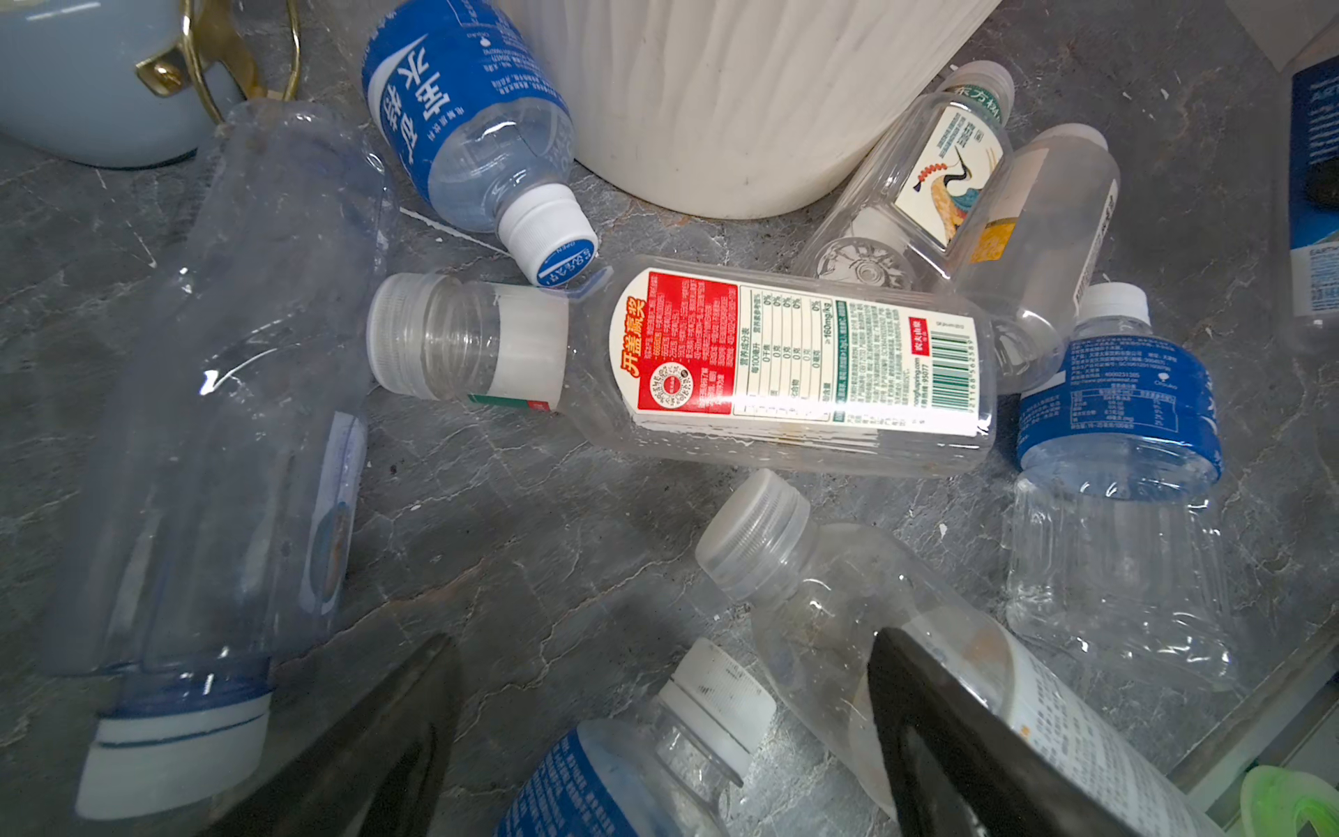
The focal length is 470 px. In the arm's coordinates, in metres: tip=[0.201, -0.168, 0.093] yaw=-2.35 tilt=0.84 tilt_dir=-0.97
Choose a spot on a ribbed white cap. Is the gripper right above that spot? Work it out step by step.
Ribbed white cap: at (713, 692)
Where the gripper would land: (617, 630)
Error right in the image ≈ 0.023 m
Error up in the image ≈ -0.012 m
Image right, in the arm's axes = (cos(yaw), sin(yaw)) = (cos(-2.35), sin(-2.35)) = (-0.703, -0.711)
Image up, in the arm's axes = (-sin(yaw), cos(yaw)) = (0.711, -0.703)
Move = error right · image right + error up · image up = 0.023 · (-0.703, -0.711) + (-0.012) · (0.711, -0.703) = (-0.025, -0.008) m
Goal = tip + move = (0.201, -0.168) + (-0.025, -0.008) = (0.176, -0.176) m
Length of the move = √((-0.025)² + (-0.008)²) = 0.026 m
Lined up (within 0.02 m)? 0.026 ≥ 0.02, so no
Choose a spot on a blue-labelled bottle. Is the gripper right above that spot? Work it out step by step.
Blue-labelled bottle: at (467, 109)
Where the gripper would land: (617, 630)
Error right in the image ≈ -0.061 m
Error up in the image ≈ 0.150 m
Image right, in the arm's axes = (cos(yaw), sin(yaw)) = (cos(-2.35), sin(-2.35)) = (-0.703, -0.711)
Image up, in the arm's axes = (-sin(yaw), cos(yaw)) = (0.711, -0.703)
Move = error right · image right + error up · image up = -0.061 · (-0.703, -0.711) + 0.150 · (0.711, -0.703) = (0.150, -0.062) m
Goal = tip + move = (0.201, -0.168) + (0.150, -0.062) = (0.351, -0.230) m
Length of the move = √(0.150² + (-0.062)²) = 0.162 m
Lined up (within 0.02 m)? 0.162 ≥ 0.02, so no
